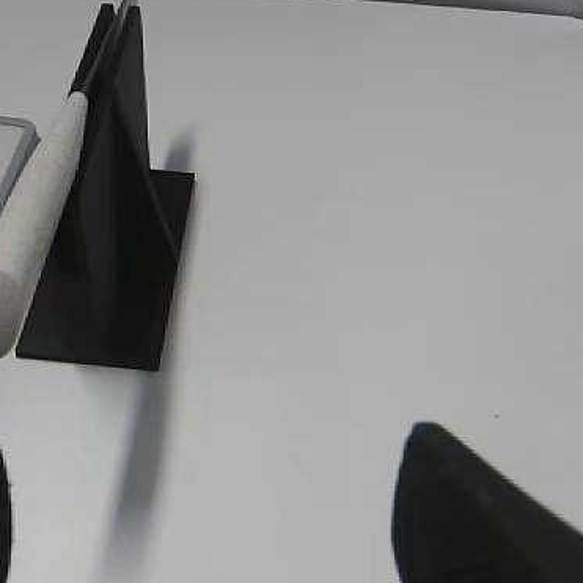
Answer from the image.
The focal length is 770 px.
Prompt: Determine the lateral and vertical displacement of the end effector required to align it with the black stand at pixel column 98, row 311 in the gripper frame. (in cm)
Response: left 5.0, then down 7.6

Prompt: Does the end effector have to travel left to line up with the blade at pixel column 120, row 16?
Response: Yes

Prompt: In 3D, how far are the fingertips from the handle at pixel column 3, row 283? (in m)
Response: 0.154

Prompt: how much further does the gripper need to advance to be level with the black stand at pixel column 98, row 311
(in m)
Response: 0.252

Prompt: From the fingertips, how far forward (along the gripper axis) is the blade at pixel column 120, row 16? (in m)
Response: 0.324

